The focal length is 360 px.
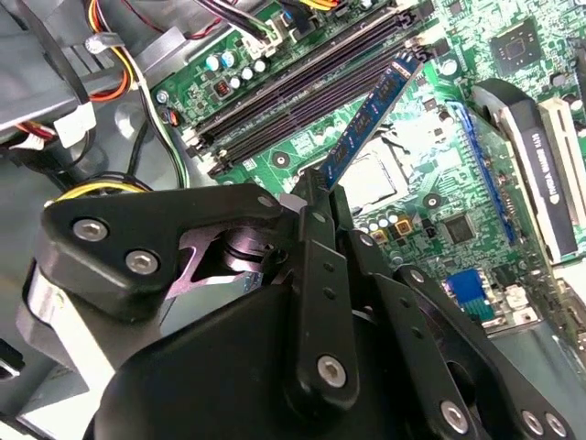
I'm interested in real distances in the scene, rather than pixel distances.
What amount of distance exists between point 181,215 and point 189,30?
0.574 ft

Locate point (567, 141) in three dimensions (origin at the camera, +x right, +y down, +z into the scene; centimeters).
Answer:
(15.4, -4.2, 20.0)

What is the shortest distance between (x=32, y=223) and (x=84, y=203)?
208mm

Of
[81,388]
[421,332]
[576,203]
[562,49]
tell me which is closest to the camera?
[421,332]

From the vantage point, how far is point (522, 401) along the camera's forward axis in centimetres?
8.4

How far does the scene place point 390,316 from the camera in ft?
0.29

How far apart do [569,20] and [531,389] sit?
0.19 meters

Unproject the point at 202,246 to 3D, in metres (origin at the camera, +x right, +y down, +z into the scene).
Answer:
(-0.025, 0.008, 0.102)

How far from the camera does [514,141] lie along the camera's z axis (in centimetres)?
15.2

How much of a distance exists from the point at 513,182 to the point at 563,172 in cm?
7.3

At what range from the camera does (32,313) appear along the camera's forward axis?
3.16 inches

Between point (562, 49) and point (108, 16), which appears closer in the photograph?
point (562, 49)

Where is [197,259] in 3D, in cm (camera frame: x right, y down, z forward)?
(-2.7, 1.2, 10.3)

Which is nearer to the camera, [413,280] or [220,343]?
[220,343]

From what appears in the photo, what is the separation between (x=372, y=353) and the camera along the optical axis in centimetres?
8.4

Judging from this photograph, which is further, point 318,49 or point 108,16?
point 108,16

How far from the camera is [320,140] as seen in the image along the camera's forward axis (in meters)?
0.23

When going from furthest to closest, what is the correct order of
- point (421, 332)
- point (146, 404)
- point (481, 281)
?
point (481, 281)
point (421, 332)
point (146, 404)

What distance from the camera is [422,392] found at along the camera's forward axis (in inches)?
2.73

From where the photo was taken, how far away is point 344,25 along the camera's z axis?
0.646 ft

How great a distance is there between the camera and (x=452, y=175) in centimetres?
23.5

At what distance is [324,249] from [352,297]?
2.0 cm

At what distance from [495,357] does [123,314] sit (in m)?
0.09
